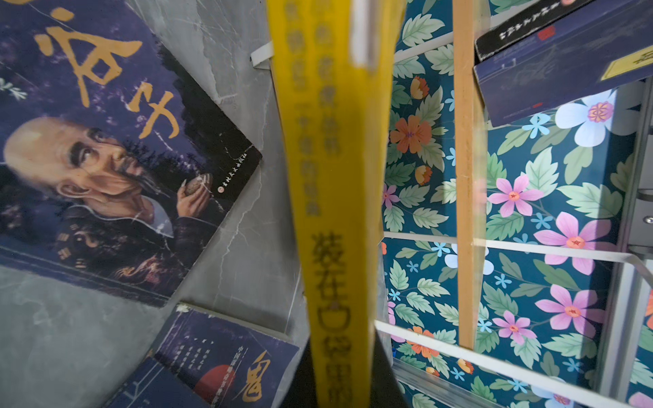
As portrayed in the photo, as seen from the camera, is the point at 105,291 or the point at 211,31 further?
the point at 211,31

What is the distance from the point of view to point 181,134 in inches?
6.95

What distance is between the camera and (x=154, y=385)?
162 millimetres

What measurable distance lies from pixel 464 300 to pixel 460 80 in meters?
0.162

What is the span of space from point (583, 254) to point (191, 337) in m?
0.452

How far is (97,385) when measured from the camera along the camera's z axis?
0.515 feet

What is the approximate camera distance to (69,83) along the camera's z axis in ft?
0.427

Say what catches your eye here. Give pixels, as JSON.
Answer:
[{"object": "yellow book", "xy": [332, 177]}]

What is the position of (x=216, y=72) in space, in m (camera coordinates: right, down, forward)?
(-0.118, -0.109, 0.216)

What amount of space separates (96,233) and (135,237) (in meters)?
0.019

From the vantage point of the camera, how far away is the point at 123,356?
167 millimetres

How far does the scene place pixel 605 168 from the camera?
1.107ft

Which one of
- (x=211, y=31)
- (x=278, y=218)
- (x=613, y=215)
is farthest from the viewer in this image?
(x=613, y=215)

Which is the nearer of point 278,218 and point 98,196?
point 98,196

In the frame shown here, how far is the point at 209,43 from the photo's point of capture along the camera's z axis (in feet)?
0.690

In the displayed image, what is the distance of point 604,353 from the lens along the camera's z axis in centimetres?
37.6

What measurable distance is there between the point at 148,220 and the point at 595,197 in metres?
0.560

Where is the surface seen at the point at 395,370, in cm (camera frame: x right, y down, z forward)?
(15.1, 45.9, 65.1)
